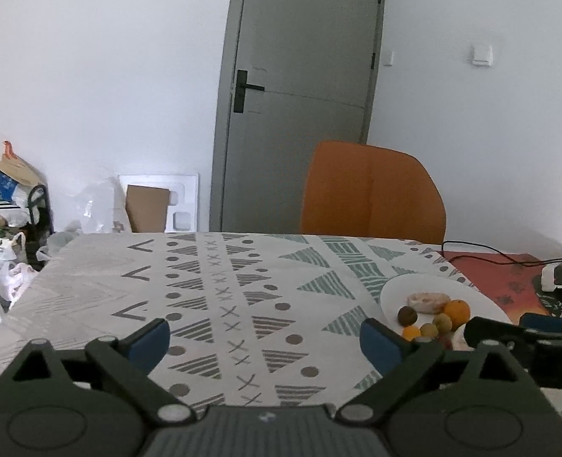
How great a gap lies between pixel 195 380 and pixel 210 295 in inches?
5.11

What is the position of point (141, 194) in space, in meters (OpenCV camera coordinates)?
(-0.760, -0.197, 1.587)

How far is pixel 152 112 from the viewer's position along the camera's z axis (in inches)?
58.62

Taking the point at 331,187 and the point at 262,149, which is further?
the point at 262,149

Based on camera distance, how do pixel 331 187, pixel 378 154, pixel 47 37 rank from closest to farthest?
1. pixel 331 187
2. pixel 378 154
3. pixel 47 37

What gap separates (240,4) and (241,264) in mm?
1551

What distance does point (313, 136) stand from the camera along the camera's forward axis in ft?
5.704

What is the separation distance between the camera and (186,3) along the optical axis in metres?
1.285

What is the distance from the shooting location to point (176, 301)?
35.1cm

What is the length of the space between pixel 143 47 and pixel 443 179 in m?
1.596

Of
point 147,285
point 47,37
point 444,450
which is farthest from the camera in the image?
point 47,37

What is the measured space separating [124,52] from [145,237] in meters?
1.397

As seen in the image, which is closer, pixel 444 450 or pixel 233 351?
pixel 444 450

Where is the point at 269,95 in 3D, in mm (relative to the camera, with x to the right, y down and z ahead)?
(-54, -725, 1594)

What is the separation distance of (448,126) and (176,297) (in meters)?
1.263

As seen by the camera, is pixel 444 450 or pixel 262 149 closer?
pixel 444 450

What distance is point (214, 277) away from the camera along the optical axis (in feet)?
1.353

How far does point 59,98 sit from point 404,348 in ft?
6.261

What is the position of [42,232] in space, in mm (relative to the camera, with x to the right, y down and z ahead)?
(-1381, -3, 1421)

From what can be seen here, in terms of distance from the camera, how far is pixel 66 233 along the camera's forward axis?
1.431 m

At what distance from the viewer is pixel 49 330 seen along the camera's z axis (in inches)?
10.21

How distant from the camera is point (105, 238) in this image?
477 mm

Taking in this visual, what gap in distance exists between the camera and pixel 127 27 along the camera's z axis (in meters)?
1.260
